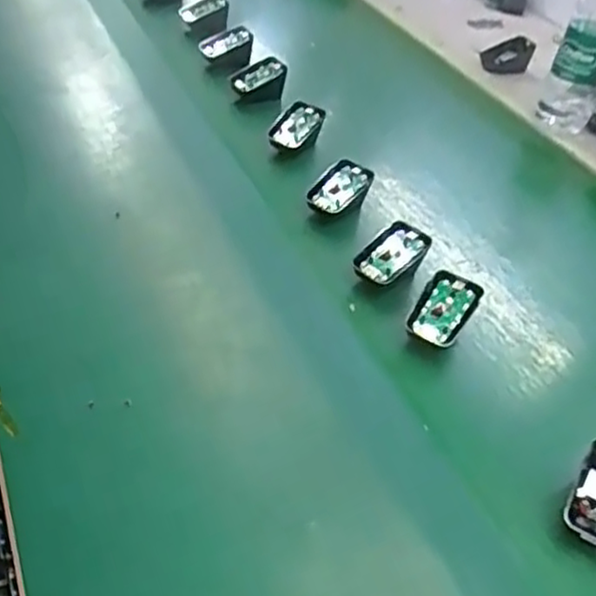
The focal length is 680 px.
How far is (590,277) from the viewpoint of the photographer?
2.752 feet

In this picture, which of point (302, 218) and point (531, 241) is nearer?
point (302, 218)

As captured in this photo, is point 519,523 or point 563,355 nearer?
point 519,523

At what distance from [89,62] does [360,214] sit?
0.524 metres

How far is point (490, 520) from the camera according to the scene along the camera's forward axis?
1.497 feet

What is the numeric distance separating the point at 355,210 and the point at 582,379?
10.63 inches

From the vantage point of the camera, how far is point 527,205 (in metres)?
0.914

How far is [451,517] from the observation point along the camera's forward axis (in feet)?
1.479

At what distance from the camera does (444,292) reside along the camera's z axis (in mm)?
588

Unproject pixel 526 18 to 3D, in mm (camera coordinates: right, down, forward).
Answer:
(391, -480, 1273)

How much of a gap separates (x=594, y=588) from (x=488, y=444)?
0.118 metres

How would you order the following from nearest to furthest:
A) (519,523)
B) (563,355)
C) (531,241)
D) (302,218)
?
(519,523), (563,355), (302,218), (531,241)

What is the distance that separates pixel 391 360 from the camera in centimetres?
57.6

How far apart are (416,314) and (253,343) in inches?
5.45

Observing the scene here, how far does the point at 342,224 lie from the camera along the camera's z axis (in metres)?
0.707

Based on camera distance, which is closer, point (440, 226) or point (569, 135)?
point (440, 226)

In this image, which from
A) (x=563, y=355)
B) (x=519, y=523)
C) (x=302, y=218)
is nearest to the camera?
(x=519, y=523)

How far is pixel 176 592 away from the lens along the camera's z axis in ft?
1.320

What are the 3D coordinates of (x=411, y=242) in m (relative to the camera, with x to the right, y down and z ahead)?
(0.101, -0.048, 0.635)

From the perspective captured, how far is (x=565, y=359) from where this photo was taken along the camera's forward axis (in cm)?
59.5

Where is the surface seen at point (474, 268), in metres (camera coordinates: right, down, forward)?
(0.168, -0.026, 0.678)

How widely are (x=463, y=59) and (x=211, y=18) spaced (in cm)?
38.3

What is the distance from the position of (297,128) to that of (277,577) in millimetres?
520
